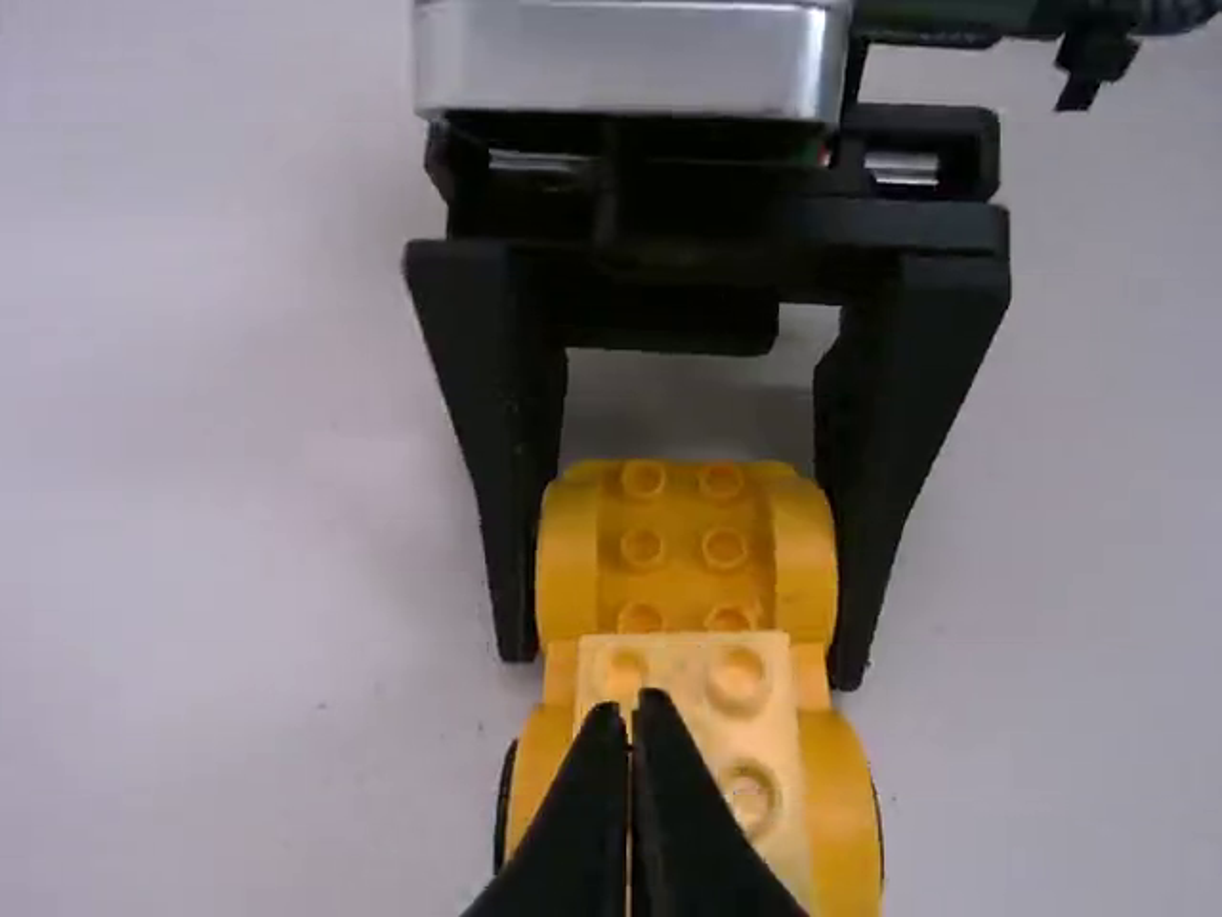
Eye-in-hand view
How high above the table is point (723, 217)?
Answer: Relative to the table, the height of point (723, 217) is 0.079 metres.
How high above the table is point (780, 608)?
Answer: Measured up from the table, point (780, 608) is at 0.033 metres.
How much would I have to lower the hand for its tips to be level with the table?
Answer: The fingertips are 0.056 metres off the table.
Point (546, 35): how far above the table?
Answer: Point (546, 35) is 0.116 metres above the table.
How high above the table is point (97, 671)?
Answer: Measured up from the table, point (97, 671) is at 0.000 metres.
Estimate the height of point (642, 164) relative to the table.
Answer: Relative to the table, the height of point (642, 164) is 0.084 metres.
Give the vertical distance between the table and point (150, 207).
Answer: Point (150, 207) is 0.000 metres above the table.
